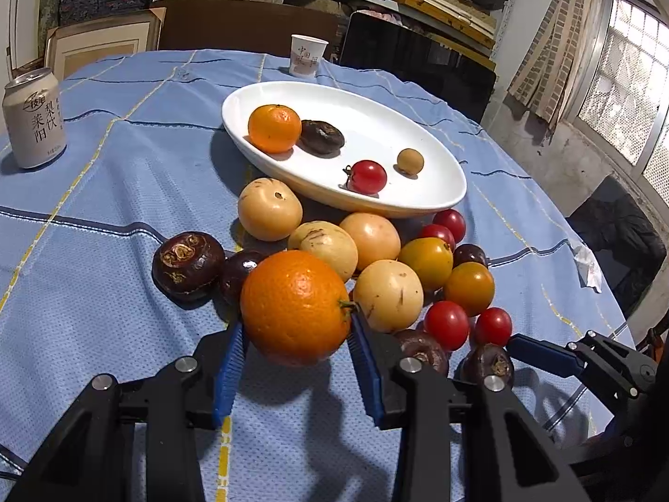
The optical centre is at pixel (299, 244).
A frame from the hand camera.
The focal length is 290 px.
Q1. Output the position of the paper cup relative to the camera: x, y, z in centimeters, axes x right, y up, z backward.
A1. [2.0, 35.3, -45.6]

